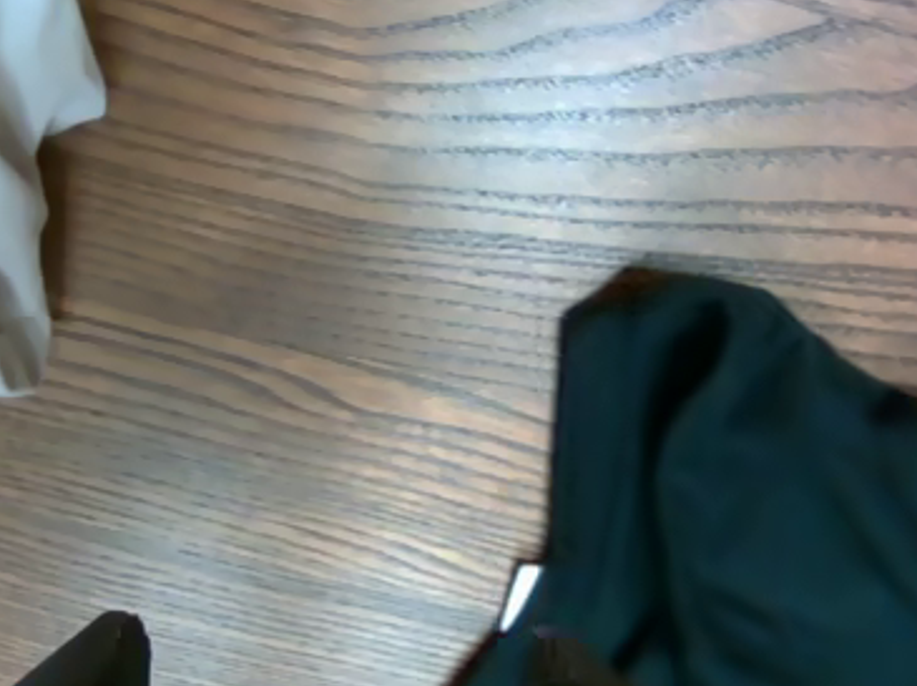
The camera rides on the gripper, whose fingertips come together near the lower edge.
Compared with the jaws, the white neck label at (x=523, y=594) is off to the right.
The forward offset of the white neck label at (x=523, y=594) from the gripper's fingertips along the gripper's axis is 13.0 centimeters.
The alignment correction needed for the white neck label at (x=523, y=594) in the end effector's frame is 5.9 centimeters to the right and 10.6 centimeters down.
